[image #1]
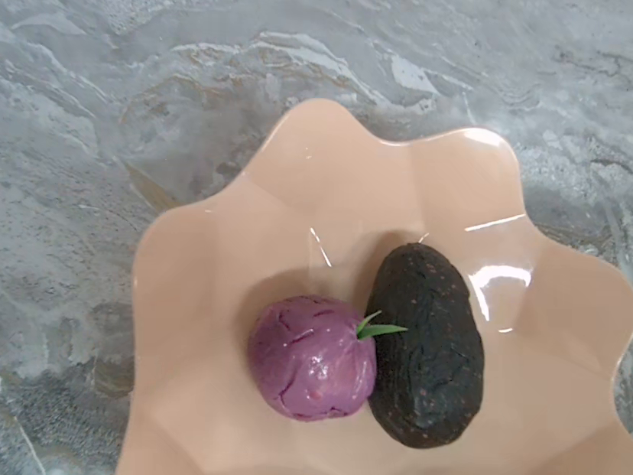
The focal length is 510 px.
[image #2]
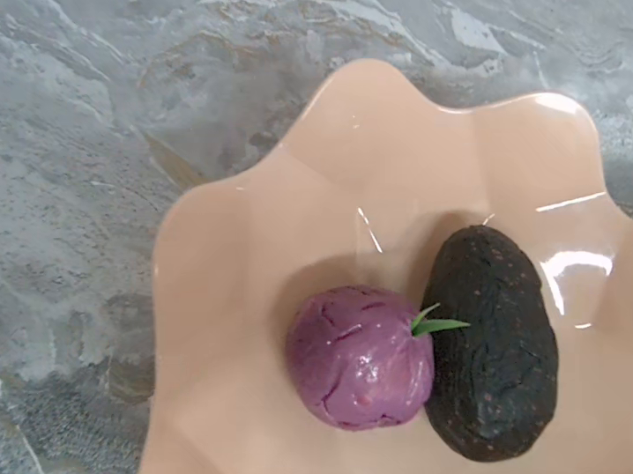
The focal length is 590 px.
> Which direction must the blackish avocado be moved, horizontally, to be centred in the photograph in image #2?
Left.
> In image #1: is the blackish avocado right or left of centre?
Right.
